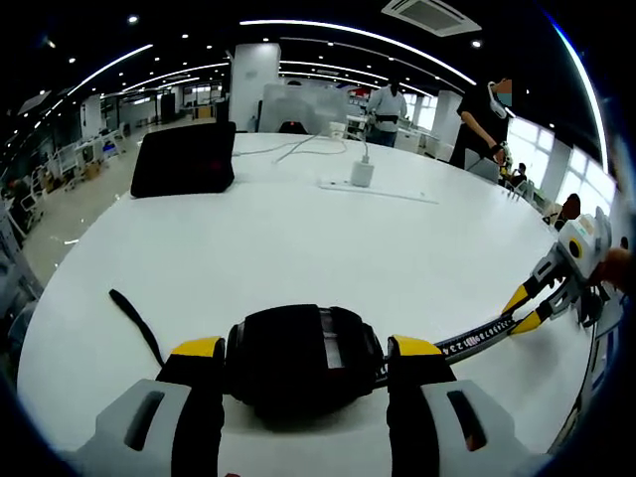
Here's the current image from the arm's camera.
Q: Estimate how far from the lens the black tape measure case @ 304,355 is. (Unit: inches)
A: approximately 2.9 in
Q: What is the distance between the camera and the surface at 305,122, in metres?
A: approximately 0.954 m
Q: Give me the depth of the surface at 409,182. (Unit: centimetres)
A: approximately 53.3 cm
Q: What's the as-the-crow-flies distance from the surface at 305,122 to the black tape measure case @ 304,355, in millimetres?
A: approximately 1100 mm
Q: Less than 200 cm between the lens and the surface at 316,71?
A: nope
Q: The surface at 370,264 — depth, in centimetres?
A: approximately 24.7 cm
